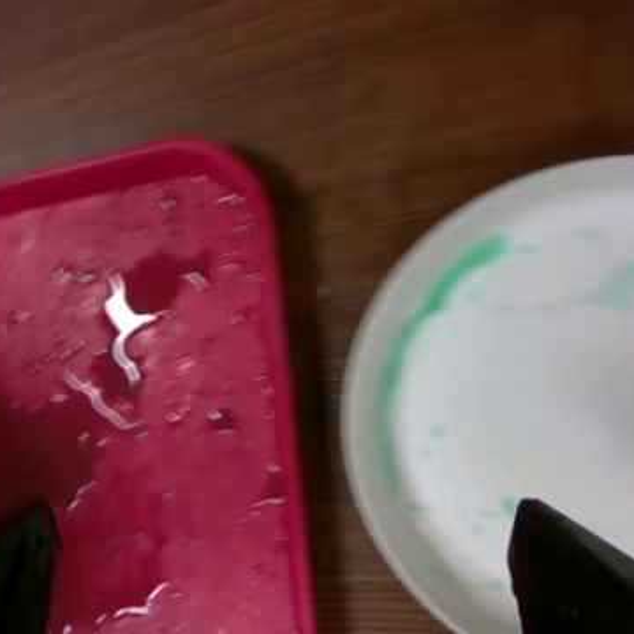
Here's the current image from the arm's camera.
[request] The white plate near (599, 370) left of the gripper?
[reply] no
[request] Left of the end effector or right of it, where's the red tray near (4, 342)?
[reply] That's left.
[request] Determine if the end effector, advanced 240 millimeters along its pointing direction, would still be short of the white plate.
[reply] no
[request] By how much should the gripper move forward to bring its tips level with the red tray?
[reply] It's 201 millimeters.
